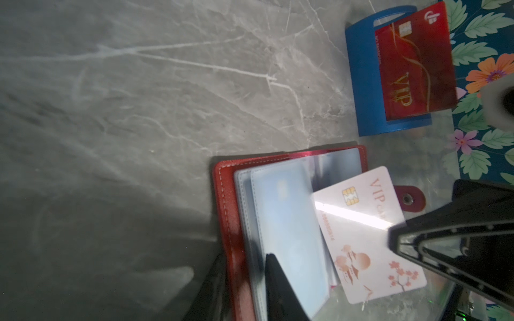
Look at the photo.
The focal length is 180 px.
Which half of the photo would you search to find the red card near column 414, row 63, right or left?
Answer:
right
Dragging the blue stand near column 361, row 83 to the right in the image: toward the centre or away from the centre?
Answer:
away from the centre
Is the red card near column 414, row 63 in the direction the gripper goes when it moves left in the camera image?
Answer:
no
